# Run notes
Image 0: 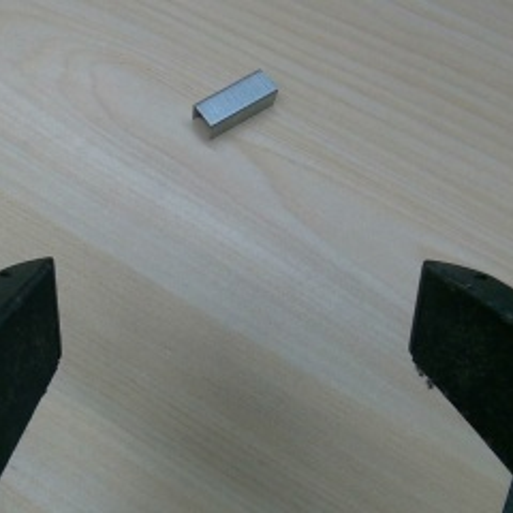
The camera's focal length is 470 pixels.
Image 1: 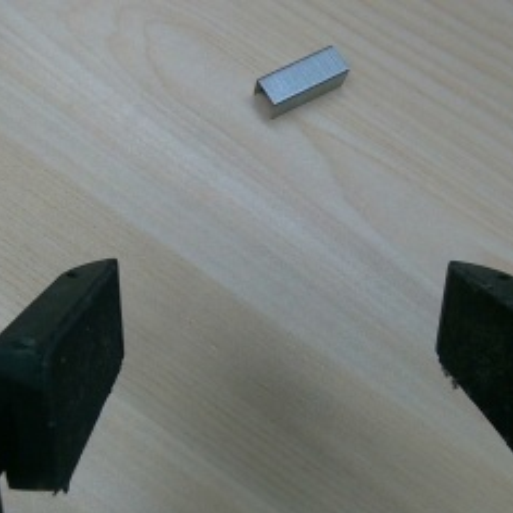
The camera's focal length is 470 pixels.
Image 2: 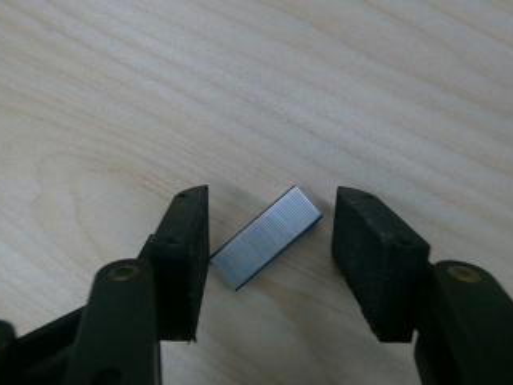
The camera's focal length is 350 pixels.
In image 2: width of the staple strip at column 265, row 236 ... 12 mm
